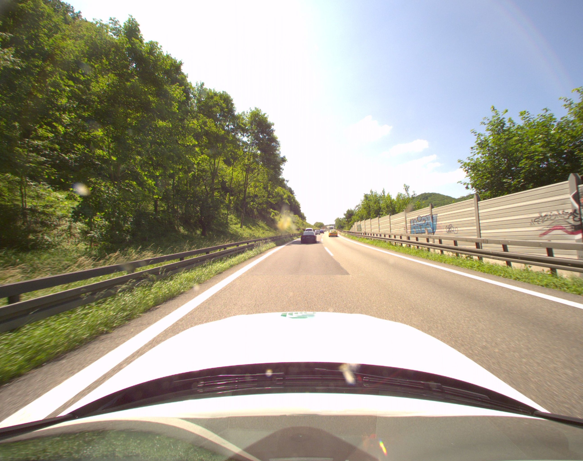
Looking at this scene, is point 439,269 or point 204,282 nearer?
point 204,282

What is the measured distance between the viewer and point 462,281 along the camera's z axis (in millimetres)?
6419

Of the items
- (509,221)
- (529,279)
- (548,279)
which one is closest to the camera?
(548,279)

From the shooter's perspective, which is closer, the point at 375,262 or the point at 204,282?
the point at 204,282

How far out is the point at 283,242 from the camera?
26574 millimetres

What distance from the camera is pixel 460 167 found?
11962 millimetres

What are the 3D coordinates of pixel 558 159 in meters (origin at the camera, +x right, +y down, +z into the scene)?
(11.79, -3.06, 9.77)

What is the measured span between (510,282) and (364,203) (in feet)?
102

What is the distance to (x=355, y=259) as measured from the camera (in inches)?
451

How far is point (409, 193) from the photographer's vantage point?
79.1 feet

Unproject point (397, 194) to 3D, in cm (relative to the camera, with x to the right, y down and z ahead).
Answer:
(1272, -428, 2717)

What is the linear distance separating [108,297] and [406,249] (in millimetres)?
15053

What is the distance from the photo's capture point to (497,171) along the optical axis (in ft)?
35.8

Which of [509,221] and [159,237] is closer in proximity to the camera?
[509,221]

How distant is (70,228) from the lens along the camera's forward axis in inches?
577

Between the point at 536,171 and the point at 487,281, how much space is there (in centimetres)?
923

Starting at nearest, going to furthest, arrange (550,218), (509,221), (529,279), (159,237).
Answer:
1. (529,279)
2. (550,218)
3. (509,221)
4. (159,237)

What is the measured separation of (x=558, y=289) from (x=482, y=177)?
758 cm

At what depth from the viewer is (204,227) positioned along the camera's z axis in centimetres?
2484

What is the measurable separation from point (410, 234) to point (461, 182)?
4.24m

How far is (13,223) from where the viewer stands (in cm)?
1078

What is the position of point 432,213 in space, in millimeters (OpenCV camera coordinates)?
(9402, -1093, 14976)

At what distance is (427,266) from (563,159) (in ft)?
27.1
